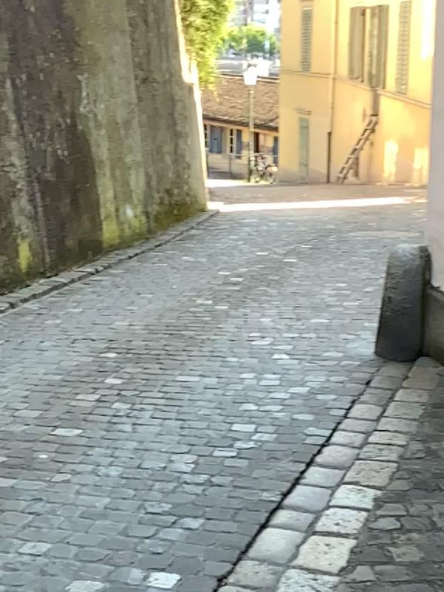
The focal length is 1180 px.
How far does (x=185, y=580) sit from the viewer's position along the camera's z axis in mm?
3219

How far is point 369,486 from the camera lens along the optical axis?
12.8ft

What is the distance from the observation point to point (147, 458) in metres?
4.27

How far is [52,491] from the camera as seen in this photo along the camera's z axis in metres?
3.93
